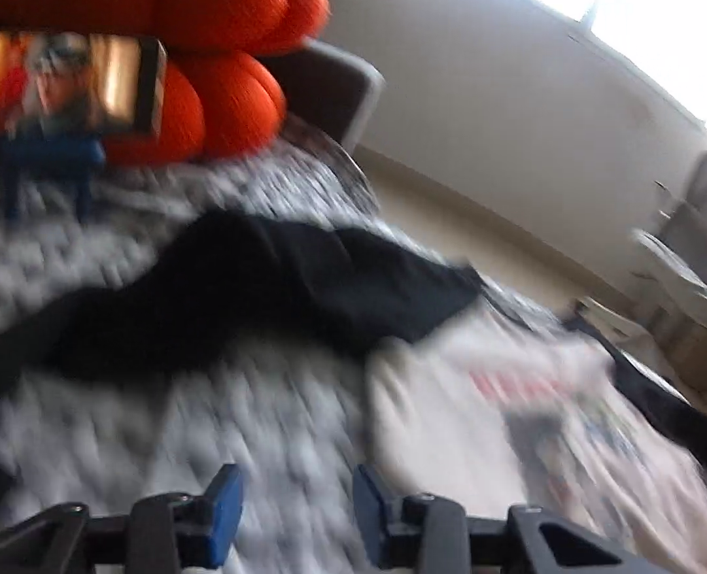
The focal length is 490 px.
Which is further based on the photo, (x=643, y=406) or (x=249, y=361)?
(x=643, y=406)

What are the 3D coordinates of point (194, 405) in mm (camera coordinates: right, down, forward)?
(-70, 52, 205)

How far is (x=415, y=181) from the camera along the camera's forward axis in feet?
7.164

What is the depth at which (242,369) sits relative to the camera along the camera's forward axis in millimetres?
235

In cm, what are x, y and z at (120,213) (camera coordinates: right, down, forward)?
(-16.1, -5.6, 31.4)

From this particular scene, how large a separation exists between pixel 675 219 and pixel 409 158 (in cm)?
119.6

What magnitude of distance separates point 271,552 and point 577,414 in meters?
0.273

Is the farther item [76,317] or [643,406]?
[643,406]

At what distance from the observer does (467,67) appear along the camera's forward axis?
1.938 metres

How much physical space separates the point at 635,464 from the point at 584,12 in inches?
84.92

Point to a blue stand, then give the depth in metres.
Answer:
[49, 157], 0.259 metres

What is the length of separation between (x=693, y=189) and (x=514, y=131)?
0.840 meters

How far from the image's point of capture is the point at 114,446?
0.585ft

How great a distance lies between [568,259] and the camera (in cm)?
226.6

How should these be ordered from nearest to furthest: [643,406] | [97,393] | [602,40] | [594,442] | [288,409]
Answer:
[97,393] < [288,409] < [594,442] < [643,406] < [602,40]

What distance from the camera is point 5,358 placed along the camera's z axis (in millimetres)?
163

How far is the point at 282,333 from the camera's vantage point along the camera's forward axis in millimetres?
267

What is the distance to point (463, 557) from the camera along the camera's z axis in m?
0.075
